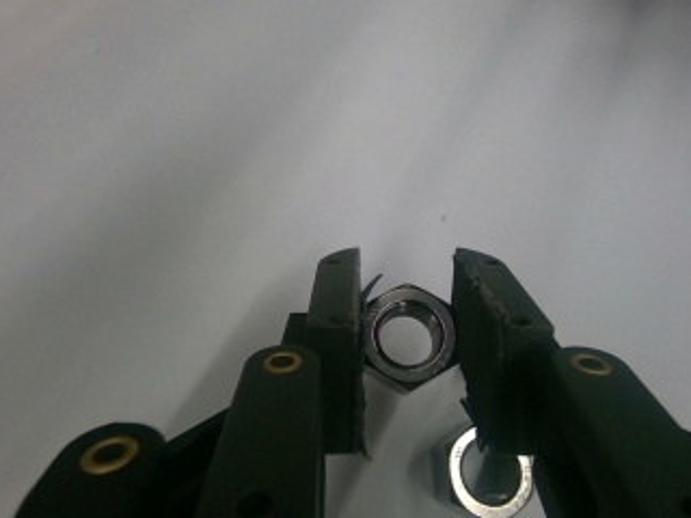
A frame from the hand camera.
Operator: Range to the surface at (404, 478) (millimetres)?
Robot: 116 millimetres
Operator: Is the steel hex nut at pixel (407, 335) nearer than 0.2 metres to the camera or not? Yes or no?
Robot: yes
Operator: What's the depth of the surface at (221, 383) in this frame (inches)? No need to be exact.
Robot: 5 inches
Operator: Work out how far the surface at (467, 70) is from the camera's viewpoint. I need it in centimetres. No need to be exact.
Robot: 18 centimetres
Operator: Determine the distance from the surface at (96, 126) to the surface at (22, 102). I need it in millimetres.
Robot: 23 millimetres
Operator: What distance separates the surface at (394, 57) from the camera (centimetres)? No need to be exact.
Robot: 18 centimetres
